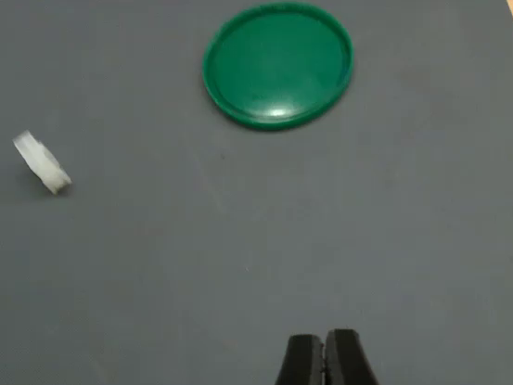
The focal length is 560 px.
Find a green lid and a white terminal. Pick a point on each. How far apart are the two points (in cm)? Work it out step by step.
Green lid: pixel (276, 63), depth ~ 33.4 cm
White terminal: pixel (43, 164), depth ~ 30.1 cm
Difference across the image ~ 13.8 cm
Depth difference = 33.4 - 30.1 = 3.3 cm
Distance = sqrt(difference across the image**2 + depth difference**2) = sqrt(13.8**2 + 3.3**2) = 14.2 cm
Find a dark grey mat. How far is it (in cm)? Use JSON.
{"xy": [371, 239], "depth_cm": 28.3}
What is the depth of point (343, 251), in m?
0.282
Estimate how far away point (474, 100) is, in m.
0.310
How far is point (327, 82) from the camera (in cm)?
32.4
